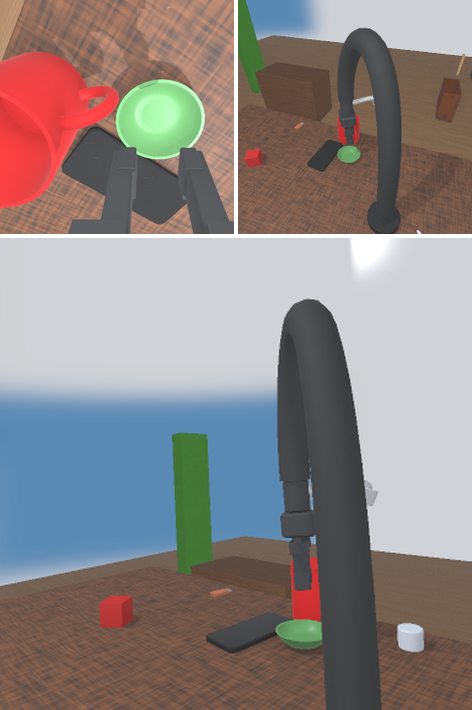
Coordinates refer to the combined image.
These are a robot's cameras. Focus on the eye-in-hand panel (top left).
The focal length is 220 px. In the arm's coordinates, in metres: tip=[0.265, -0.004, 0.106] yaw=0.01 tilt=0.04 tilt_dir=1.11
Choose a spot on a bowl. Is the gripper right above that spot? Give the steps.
Bowl: at (160, 119)
Spot straight below the gripper: (151, 112)
Error right in the image ≈ 0.009 m
Error up in the image ≈ -0.008 m
Image right, in the arm's axes = (cos(yaw), sin(yaw)) = (cos(0.01), sin(0.01)) = (1.000, 0.010)
Image up, in the arm's axes = (-sin(yaw), cos(yaw)) = (-0.010, 1.000)
Move = error right * image right + error up * image up = 0.009 * (1.000, 0.010) + (-0.008) * (-0.010, 1.000) = (0.009, -0.008) m
New position = tip + move = (0.265, -0.004) + (0.009, -0.008) = (0.274, -0.012) m
Length of the move = sqrt(0.009^2 + (-0.008)^2) = 0.012 m
Lined up (within 0.02 m)? 0.012 < 0.02, so yes
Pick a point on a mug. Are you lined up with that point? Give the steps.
Mug: at (16, 135)
Spot straight below the gripper: (151, 112)
Error right in the image ≈ -0.132 m
Error up in the image ≈ -0.018 m
Image right, in the arm's axes = (cos(yaw), sin(yaw)) = (cos(0.01), sin(0.01)) = (1.000, 0.010)
Image up, in the arm's axes = (-sin(yaw), cos(yaw)) = (-0.010, 1.000)
Move = error right * image right + error up * image up = -0.132 * (1.000, 0.010) + (-0.018) * (-0.010, 1.000) = (-0.132, -0.019) m
New position = tip + move = (0.265, -0.004) + (-0.132, -0.019) = (0.133, -0.023) m
Length of the move = sqrt((-0.132)^2 + (-0.019)^2) = 0.133 m
Lined up (within 0.02 m)? 0.133 >= 0.02, so no
